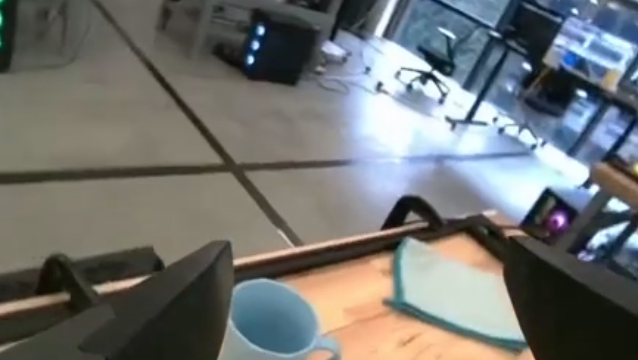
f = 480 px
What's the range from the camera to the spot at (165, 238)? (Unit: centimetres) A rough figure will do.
192 centimetres

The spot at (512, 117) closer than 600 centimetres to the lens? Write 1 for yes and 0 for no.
1

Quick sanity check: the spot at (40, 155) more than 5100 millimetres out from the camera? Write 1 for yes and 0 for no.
0

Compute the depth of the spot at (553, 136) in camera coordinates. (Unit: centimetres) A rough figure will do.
484 centimetres

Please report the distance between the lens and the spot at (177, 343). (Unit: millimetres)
77 millimetres

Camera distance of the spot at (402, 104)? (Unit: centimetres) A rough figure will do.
492 centimetres

